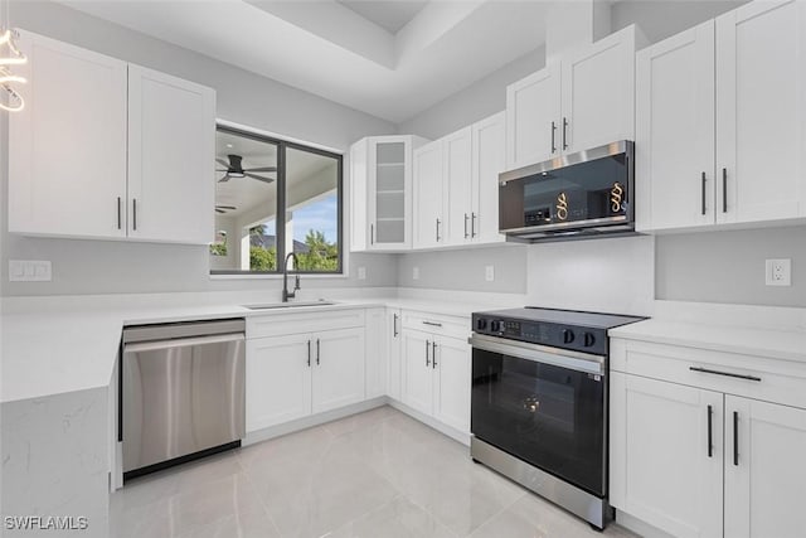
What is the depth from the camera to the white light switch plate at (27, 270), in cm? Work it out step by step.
Edges: (8, 271), (52, 271)
Physical size parallel to the image plane ≈ 27.4 cm
Apparent size = 52 - 8 = 44 px
Focal length ≈ 350 px
Depth = focal length * physical size / apparent size = 350 * 27.4 / 44 = 218.0 cm
